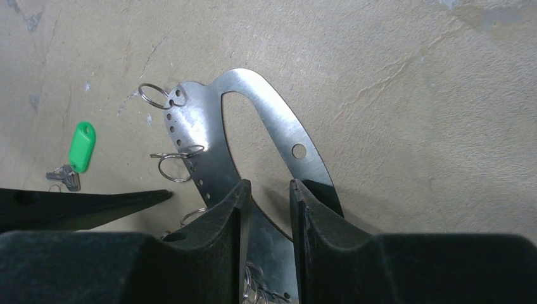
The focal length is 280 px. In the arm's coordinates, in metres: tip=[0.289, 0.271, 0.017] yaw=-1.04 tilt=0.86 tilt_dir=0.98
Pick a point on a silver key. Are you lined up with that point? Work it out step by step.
Silver key: at (62, 174)
Where the gripper would land if lowered straight down: (277, 181)
Gap right in the image ≈ -0.217 m
Gap up in the image ≈ -0.015 m (as if seen from straight overhead; perspective puts the point's pixel above the landing spot)
Image right, in the arm's axes = (cos(yaw), sin(yaw)) = (cos(-1.04), sin(-1.04)) = (0.506, -0.862)
Image up, in the arm's axes = (-sin(yaw), cos(yaw)) = (0.862, 0.506)
Move = gap right × image right + gap up × image up = -0.217 × (0.506, -0.862) + (-0.015) × (0.862, 0.506) = (-0.123, 0.179) m
Target = tip + move = (0.289, 0.271) + (-0.123, 0.179) = (0.166, 0.450) m
Distance to move = √((-0.123)² + 0.179²) = 0.217 m
Lined up (within 0.02 m)? 0.217 ≥ 0.02, so no
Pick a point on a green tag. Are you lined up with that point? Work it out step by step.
Green tag: at (83, 144)
Where the gripper would land if lowered straight down: (277, 181)
Gap right in the image ≈ -0.176 m
Gap up in the image ≈ 0.014 m
Image right, in the arm's axes = (cos(yaw), sin(yaw)) = (cos(-1.04), sin(-1.04)) = (0.506, -0.862)
Image up, in the arm's axes = (-sin(yaw), cos(yaw)) = (0.862, 0.506)
Move = gap right × image right + gap up × image up = -0.176 × (0.506, -0.862) + 0.014 × (0.862, 0.506) = (-0.077, 0.159) m
Target = tip + move = (0.289, 0.271) + (-0.077, 0.159) = (0.212, 0.430) m
Distance to move = √((-0.077)² + 0.159²) = 0.177 m
Lined up (within 0.02 m)? 0.177 ≥ 0.02, so no
